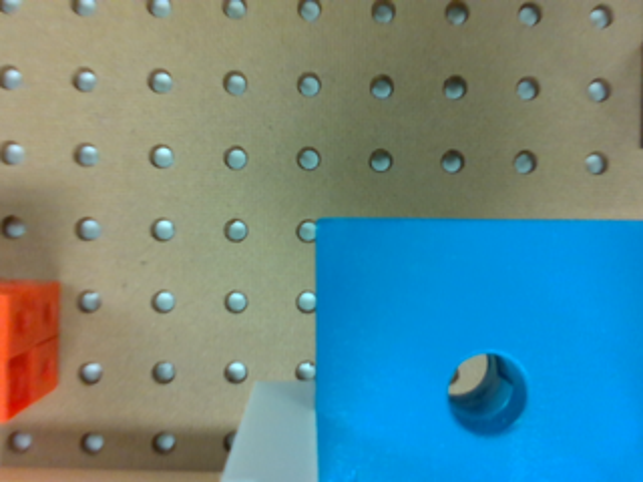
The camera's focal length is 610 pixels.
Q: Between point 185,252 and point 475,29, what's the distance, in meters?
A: Going straight from point 185,252 to point 475,29 covers 0.126 meters.
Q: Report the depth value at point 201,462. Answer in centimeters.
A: Looking through the camera, point 201,462 is about 22.0 centimeters away.
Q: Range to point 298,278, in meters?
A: Point 298,278 lies at roughly 0.217 meters from the camera.
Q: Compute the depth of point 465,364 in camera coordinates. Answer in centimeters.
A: Relative to the camera, point 465,364 sits at a depth of 22.1 centimeters.
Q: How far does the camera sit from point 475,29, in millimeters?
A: Seen from the camera, point 475,29 lies at a depth of 214 millimeters.
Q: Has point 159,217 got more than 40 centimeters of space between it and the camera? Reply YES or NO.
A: NO.
